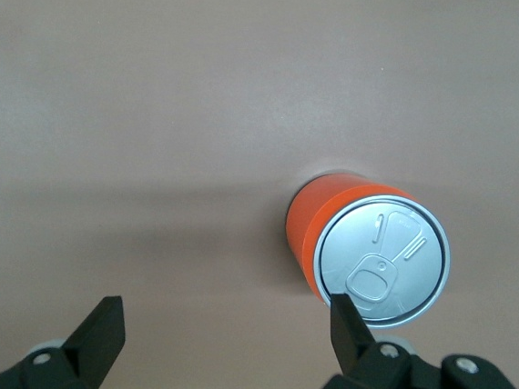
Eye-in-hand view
Along the gripper's forward direction, how far do the fingertips have left to the can located at <364, 243>? around 10 inches
What's the horizontal offset of the can located at <364, 243> from the tool tip in this view? right 6 inches
